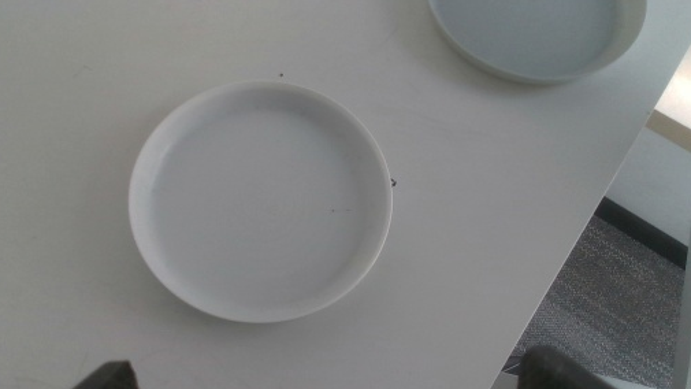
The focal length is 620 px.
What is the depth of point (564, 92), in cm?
48.3
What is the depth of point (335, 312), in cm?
41.2
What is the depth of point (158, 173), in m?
0.432
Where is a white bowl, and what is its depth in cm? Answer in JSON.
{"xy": [262, 202], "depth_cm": 43.0}
